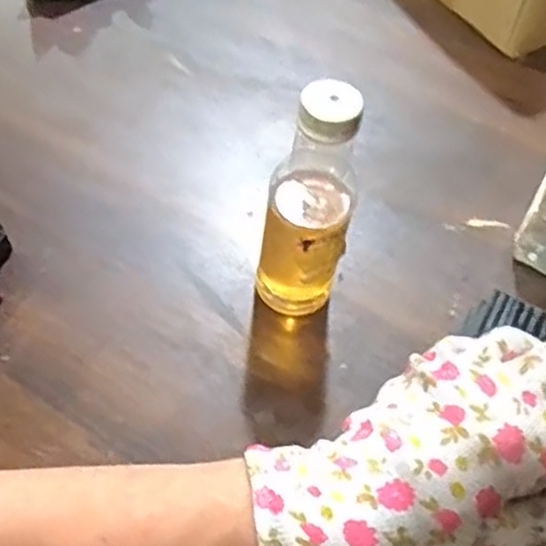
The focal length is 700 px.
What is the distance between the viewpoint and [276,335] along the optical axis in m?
0.578

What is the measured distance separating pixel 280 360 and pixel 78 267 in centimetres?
19.2

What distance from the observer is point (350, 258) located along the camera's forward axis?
0.635 meters

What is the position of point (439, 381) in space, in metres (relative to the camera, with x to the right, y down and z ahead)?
(0.069, 0.046, 0.303)

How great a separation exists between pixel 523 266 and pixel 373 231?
0.431 ft

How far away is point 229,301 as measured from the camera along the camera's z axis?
59.3 cm

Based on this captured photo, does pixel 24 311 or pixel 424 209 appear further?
pixel 424 209

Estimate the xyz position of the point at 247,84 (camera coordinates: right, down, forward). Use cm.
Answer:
(-2.6, -19.2, 71.9)

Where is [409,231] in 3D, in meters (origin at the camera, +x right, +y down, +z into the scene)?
(0.124, -0.038, 0.659)

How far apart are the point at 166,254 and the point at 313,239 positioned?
0.547ft

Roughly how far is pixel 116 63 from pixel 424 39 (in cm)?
34.6

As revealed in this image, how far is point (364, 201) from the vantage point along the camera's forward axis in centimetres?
66.8

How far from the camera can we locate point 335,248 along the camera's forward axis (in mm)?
530

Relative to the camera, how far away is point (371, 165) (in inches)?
27.60

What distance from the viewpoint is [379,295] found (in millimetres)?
618

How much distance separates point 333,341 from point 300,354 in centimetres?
3.0

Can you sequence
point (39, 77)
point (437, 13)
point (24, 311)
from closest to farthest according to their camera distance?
point (24, 311)
point (39, 77)
point (437, 13)

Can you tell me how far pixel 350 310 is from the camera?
1.985ft

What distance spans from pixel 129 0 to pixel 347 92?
44.8cm

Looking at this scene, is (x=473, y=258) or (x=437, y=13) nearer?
(x=473, y=258)

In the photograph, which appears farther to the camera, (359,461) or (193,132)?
(193,132)

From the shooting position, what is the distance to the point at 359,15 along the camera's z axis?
0.826 metres

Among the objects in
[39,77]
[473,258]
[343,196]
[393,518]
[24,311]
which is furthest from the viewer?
[39,77]
